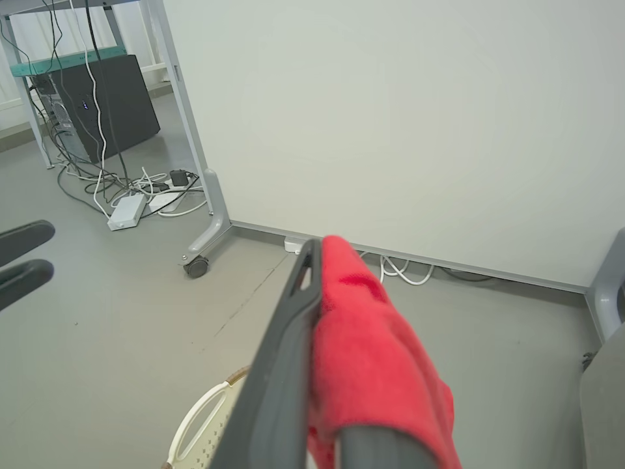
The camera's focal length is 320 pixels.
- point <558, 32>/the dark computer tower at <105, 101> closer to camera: point <558, 32>
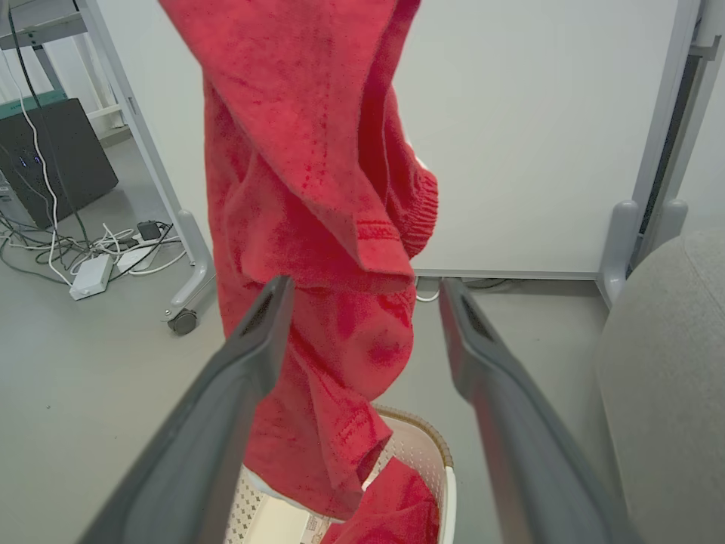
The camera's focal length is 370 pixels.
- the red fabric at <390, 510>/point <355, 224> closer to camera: point <355, 224>
